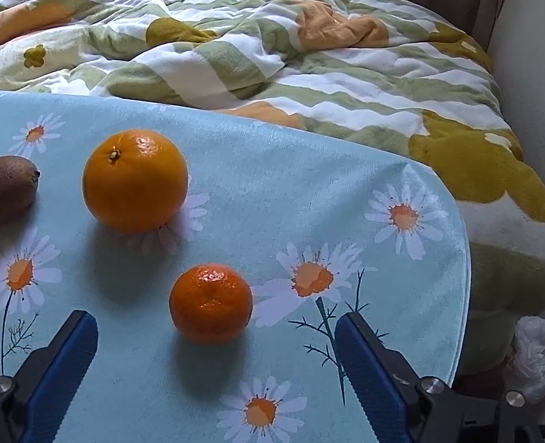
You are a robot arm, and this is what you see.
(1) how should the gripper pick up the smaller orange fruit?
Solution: gently, around its sides, without squeezing
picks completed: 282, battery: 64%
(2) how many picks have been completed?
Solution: 282 picks
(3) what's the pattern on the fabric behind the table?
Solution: wavy green and white stripes with yellow and orange shapes
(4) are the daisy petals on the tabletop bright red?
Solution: no, the petals are white
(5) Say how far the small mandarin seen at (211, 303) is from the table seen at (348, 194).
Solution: 11.5cm
